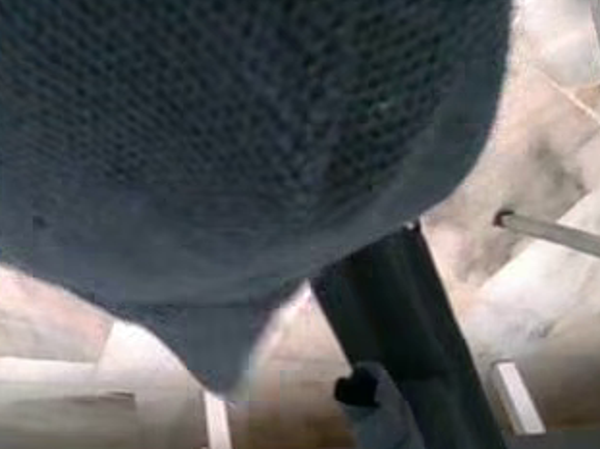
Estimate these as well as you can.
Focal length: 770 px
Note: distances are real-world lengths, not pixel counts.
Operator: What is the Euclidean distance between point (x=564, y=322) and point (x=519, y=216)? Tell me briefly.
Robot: Looks like 0.41 meters.
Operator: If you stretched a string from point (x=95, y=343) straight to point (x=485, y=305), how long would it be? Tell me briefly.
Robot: About 0.71 meters, straight-line.
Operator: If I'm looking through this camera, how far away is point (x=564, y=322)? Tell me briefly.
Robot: Roughly 1.54 meters from the viewpoint.
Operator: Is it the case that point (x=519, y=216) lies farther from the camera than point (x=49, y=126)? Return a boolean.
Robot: true
